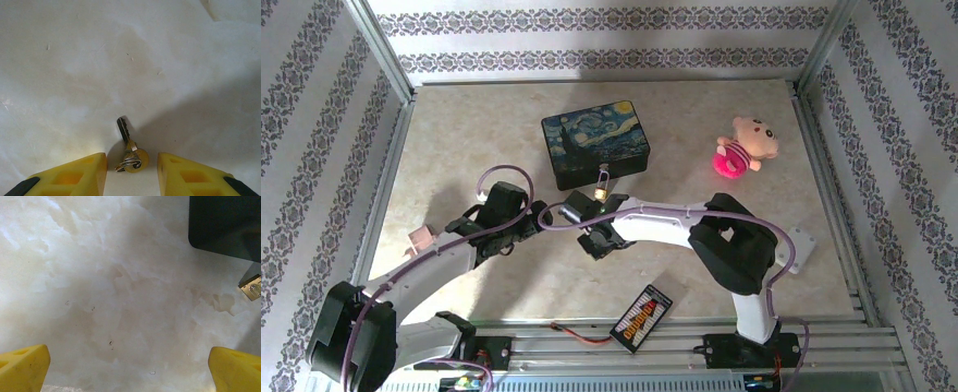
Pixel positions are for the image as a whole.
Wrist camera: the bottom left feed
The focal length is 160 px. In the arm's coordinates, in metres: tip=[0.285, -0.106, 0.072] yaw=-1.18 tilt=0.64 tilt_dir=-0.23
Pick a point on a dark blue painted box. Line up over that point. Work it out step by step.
Dark blue painted box: at (226, 224)
Spot straight below the gripper: (103, 334)
Gap right in the picture ≈ 0.100 m
Gap up in the picture ≈ 0.101 m
Picture right, in the arm's axes = (cos(yaw), sin(yaw)) = (cos(-1.18), sin(-1.18)) = (0.381, -0.925)
Picture up, in the arm's axes = (-sin(yaw), cos(yaw)) = (0.925, 0.381)
Move = gap right × picture right + gap up × picture up = 0.100 × (0.381, -0.925) + 0.101 × (0.925, 0.381) = (0.132, -0.054) m
Goal = tip + move = (0.285, -0.106) + (0.132, -0.054) = (0.417, -0.160) m
Distance to move = √(0.132² + (-0.054)²) = 0.143 m
Lined up to begin with (within 0.02 m)? 0.143 ≥ 0.02, so no
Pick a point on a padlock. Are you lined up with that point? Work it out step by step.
Padlock: at (252, 288)
Spot straight below the gripper: (103, 334)
Gap right in the picture ≈ 0.188 m
Gap up in the picture ≈ 0.049 m
Picture right, in the arm's axes = (cos(yaw), sin(yaw)) = (cos(-1.18), sin(-1.18)) = (0.381, -0.925)
Picture up, in the arm's axes = (-sin(yaw), cos(yaw)) = (0.925, 0.381)
Move = gap right × picture right + gap up × picture up = 0.188 × (0.381, -0.925) + 0.049 × (0.925, 0.381) = (0.117, -0.155) m
Goal = tip + move = (0.285, -0.106) + (0.117, -0.155) = (0.402, -0.261) m
Distance to move = √(0.117² + (-0.155)²) = 0.194 m
Lined up (within 0.02 m)? 0.194 ≥ 0.02, so no
